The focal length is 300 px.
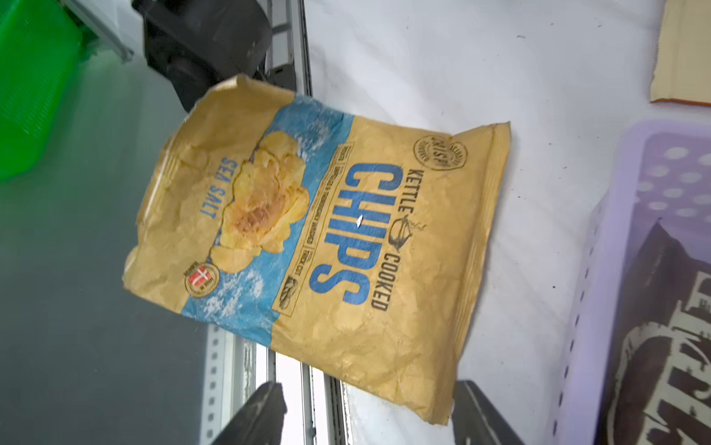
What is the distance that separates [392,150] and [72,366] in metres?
0.36

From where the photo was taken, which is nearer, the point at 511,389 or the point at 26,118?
the point at 511,389

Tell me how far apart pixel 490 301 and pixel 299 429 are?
6.55 inches

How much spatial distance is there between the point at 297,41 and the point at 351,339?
37.3 centimetres

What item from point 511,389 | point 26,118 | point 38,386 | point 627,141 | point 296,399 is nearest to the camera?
point 627,141

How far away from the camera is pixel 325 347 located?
22.0 centimetres

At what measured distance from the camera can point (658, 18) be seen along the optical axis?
10.83 inches

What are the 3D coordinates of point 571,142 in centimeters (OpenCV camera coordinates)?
(18.5, -6.4, 25.1)

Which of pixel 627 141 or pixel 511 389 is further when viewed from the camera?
pixel 511 389

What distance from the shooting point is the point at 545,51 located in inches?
11.66

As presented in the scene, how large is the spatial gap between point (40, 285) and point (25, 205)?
14.6 cm

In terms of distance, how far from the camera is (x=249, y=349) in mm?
260

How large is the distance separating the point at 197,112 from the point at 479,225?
23.8 centimetres

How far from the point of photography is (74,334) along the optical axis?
12.56 inches

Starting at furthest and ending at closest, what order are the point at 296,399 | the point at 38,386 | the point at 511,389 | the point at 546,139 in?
1. the point at 38,386
2. the point at 546,139
3. the point at 296,399
4. the point at 511,389

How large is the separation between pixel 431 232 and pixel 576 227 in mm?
112

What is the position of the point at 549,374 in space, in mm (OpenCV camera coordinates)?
(128, 93, 192)

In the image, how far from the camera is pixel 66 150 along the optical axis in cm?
46.2

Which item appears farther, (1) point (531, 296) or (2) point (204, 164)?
(2) point (204, 164)

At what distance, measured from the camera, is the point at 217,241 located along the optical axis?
26.7 cm

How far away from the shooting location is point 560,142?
0.25 metres

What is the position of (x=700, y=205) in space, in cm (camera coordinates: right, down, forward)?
(21.8, -1.0, 18.1)

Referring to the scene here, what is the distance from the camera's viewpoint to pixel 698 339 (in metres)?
0.15
